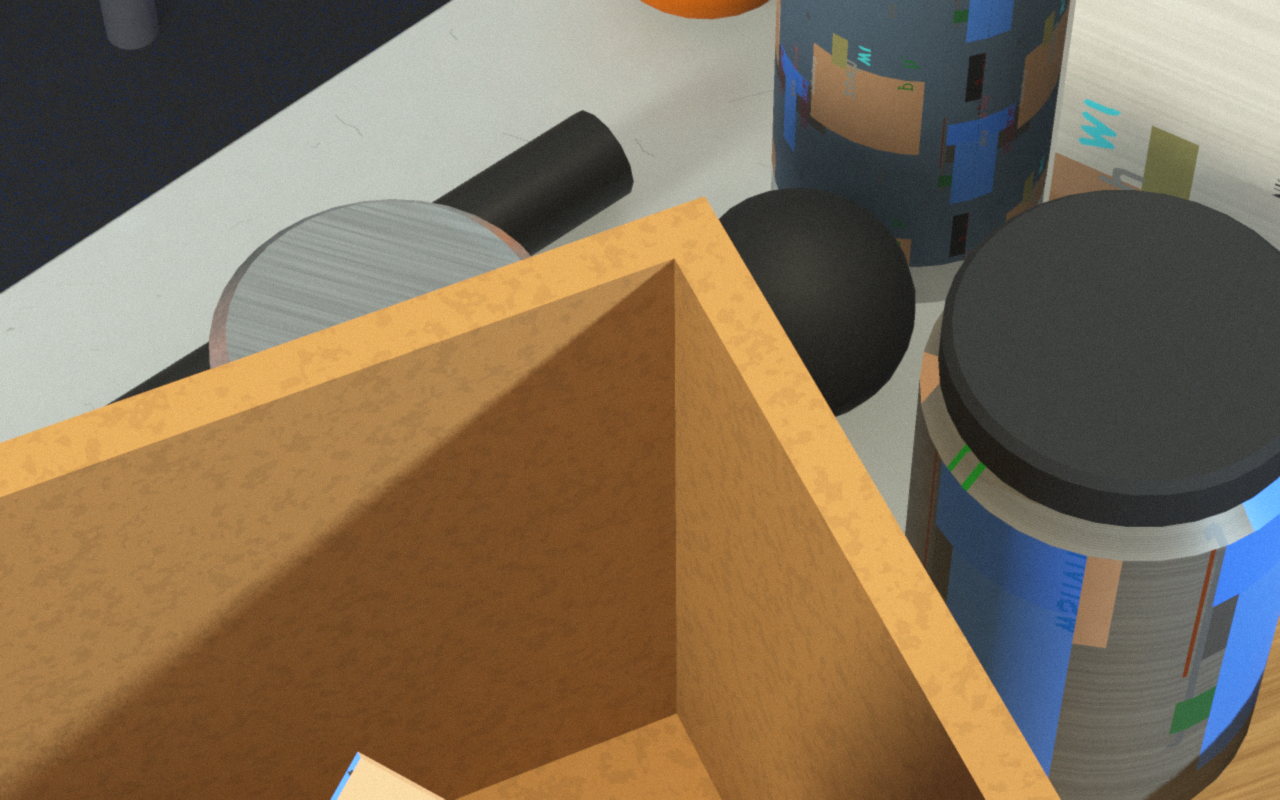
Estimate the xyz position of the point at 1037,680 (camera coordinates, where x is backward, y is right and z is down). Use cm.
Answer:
(-69.8, 8.3, 5.9)

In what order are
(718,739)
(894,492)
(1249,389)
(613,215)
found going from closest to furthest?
(1249,389), (718,739), (894,492), (613,215)

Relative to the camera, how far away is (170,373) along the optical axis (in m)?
0.800

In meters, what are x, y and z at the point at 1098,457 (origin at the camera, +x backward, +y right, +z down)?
(-0.646, 0.089, 0.011)

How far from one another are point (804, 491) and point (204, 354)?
244mm

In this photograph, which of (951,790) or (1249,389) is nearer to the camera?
(951,790)

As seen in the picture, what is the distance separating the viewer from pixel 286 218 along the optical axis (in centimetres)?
85.9

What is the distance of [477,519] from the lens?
66.9cm

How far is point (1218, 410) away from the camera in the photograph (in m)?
0.652

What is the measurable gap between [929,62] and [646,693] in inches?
6.23

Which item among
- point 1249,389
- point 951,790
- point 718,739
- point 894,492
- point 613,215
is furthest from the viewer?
point 613,215

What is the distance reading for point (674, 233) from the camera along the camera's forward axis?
0.633 meters

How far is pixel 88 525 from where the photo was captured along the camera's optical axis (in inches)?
24.28

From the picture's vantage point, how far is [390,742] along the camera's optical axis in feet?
2.366

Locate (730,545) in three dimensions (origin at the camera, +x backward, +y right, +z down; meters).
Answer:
(-0.664, 0.018, 0.029)

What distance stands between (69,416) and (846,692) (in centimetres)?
27.5

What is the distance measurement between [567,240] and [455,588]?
0.615 feet

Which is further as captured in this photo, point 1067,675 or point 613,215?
point 613,215

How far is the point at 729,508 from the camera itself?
65.5cm

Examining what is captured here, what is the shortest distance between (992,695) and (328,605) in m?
0.157

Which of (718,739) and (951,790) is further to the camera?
(718,739)

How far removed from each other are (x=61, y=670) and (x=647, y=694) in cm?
15.5

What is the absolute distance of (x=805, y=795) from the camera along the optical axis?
0.677 metres
